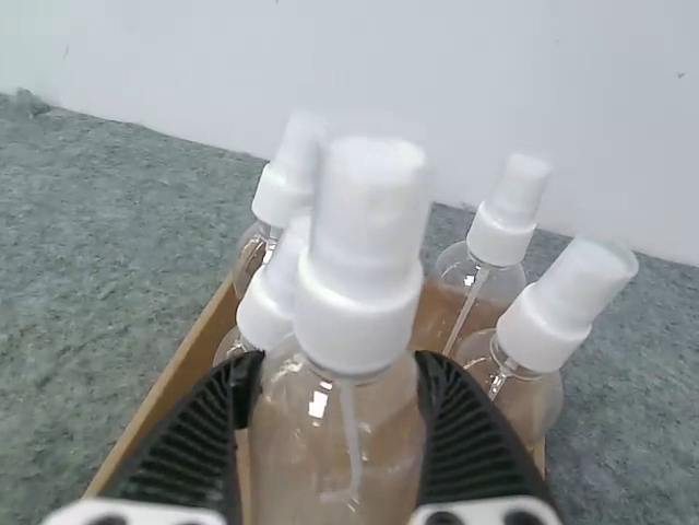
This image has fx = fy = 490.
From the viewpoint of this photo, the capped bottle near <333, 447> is 11.2 centimeters away.
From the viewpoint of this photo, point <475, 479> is 8.6 centimeters away.
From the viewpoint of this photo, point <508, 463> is 8.7 centimeters away.
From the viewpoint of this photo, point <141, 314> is 35.3 centimeters away.
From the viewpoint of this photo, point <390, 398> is 11.2 centimeters away.
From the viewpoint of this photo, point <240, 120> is 52.5 centimeters away.
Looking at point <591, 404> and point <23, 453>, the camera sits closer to point <23, 453>.
